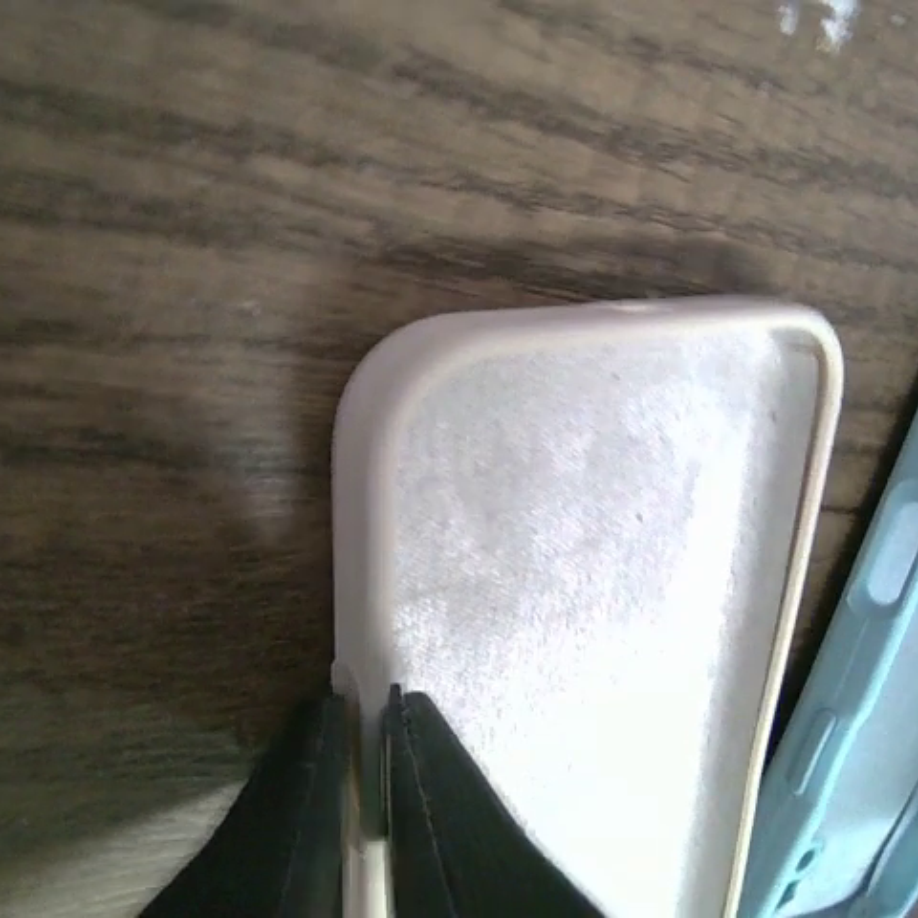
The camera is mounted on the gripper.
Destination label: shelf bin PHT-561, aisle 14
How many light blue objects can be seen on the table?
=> There is one light blue object, partly in view at the right edge.
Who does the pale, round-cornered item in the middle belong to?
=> The photo can't tell us who owns it.
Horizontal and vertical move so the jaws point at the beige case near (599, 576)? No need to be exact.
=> Right by 4 cm, up by 1 cm
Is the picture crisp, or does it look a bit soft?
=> It looks rather soft and grainy, without much crisp detail.
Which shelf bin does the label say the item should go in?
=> Bin PHT-561
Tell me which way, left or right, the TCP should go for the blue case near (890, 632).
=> Right
